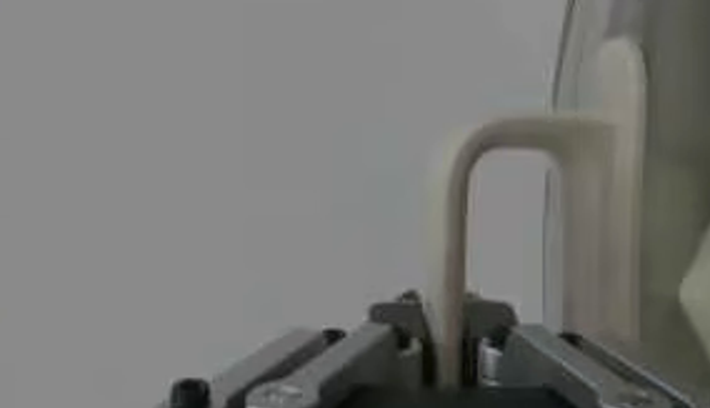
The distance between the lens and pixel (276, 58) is 47 centimeters.
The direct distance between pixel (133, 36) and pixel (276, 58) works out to 8 centimeters.
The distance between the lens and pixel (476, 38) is 46 centimeters.
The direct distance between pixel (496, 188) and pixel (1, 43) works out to 30 centimeters.
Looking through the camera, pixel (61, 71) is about 49 centimeters away.
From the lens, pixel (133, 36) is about 47 centimeters away.
